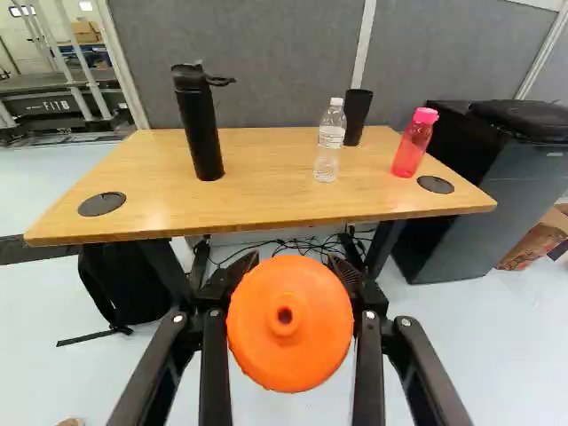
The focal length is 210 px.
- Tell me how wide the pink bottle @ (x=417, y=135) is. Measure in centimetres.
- 6.5cm.
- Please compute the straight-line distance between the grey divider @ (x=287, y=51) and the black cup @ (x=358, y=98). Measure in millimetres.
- 344mm.
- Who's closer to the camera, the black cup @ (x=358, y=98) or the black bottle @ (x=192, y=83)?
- The black bottle.
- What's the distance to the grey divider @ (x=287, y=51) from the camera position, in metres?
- 0.773m.
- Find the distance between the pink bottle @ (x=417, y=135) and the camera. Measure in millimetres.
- 540mm.
